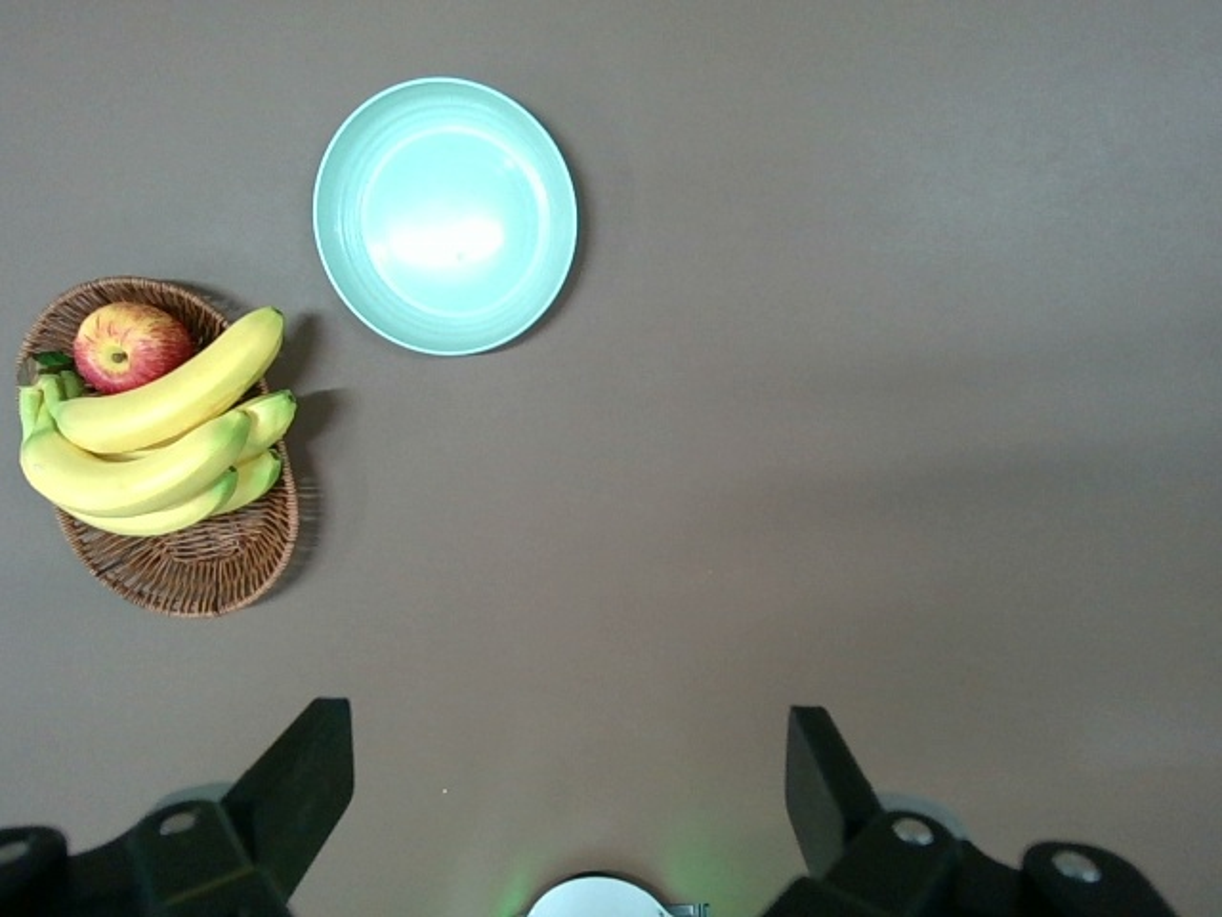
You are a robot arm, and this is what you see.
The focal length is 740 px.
Which side of centre, right or left, is the only one the yellow-green banana at <125, 421> is absent from? Answer in JSON.
Answer:
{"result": "right"}
Was the camera aimed too far right to have the yellow-green banana at <125, 421> centred? Answer in JSON.
Answer:
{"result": "yes"}
Would a sleeve tailored to the plate at <443, 190> be too loose on the red-yellow apple at <128, 342>? Answer in JSON.
Answer:
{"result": "yes"}
